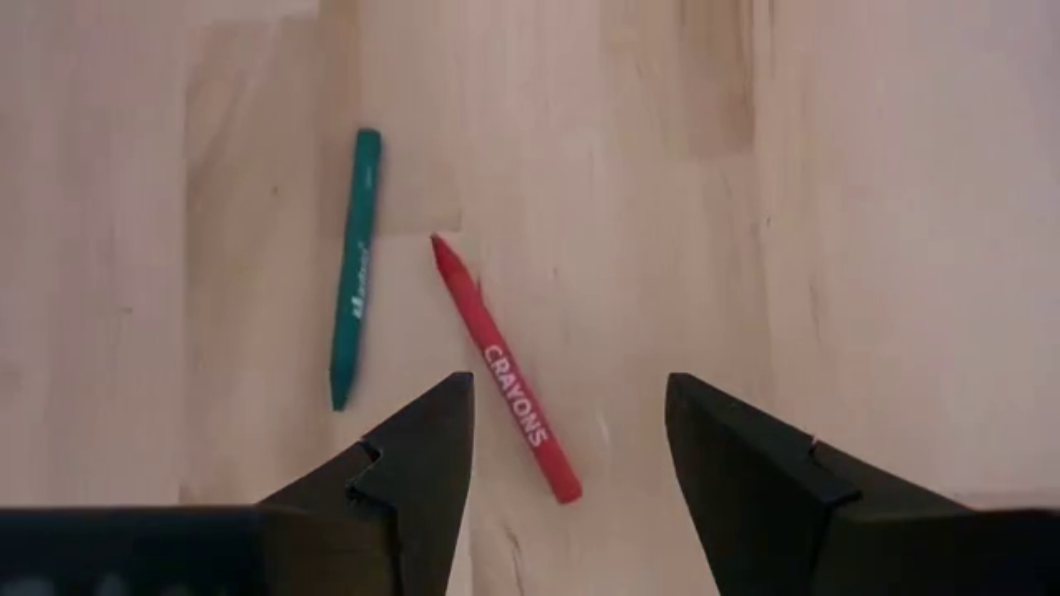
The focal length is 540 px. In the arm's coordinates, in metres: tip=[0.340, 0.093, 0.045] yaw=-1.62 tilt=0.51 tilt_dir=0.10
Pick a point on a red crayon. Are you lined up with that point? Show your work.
Red crayon: at (504, 371)
Going straight down, the gripper lands at: (576, 386)
Gap right in the image ≈ -0.021 m
Gap up in the image ≈ 0.004 m
Image right, in the arm's axes = (cos(yaw), sin(yaw)) = (cos(-1.62), sin(-1.62)) = (-0.049, -0.999)
Image up, in the arm's axes = (-sin(yaw), cos(yaw)) = (0.999, -0.049)
Move = gap right × image right + gap up × image up = -0.021 × (-0.049, -0.999) + 0.004 × (0.999, -0.049) = (0.005, 0.021) m
Target = tip + move = (0.340, 0.093) + (0.005, 0.021) = (0.345, 0.114) m
Length of the move = √(0.005² + 0.021²) = 0.022 m
Lined up (within 0.02 m)? 0.022 ≥ 0.02, so no
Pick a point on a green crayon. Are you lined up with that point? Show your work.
Green crayon: at (353, 270)
Going straight down, the gripper lands at: (576, 386)
Gap right in the image ≈ -0.068 m
Gap up in the image ≈ 0.035 m
Image right, in the arm's axes = (cos(yaw), sin(yaw)) = (cos(-1.62), sin(-1.62)) = (-0.049, -0.999)
Image up, in the arm's axes = (-sin(yaw), cos(yaw)) = (0.999, -0.049)
Move = gap right × image right + gap up × image up = -0.068 × (-0.049, -0.999) + 0.035 × (0.999, -0.049) = (0.038, 0.066) m
Target = tip + move = (0.340, 0.093) + (0.038, 0.066) = (0.378, 0.159) m
Length of the move = √(0.038² + 0.066²) = 0.076 m
Lined up (within 0.02 m)? 0.076 ≥ 0.02, so no
